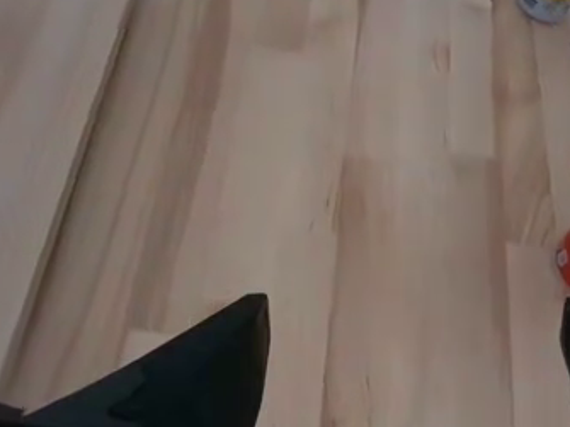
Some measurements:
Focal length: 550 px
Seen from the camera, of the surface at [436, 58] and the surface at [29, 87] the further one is the surface at [436, 58].
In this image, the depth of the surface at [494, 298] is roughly 41.0 cm.
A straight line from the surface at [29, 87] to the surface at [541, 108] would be 42.9 cm long.
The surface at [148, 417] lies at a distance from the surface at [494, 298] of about 39.3 cm.
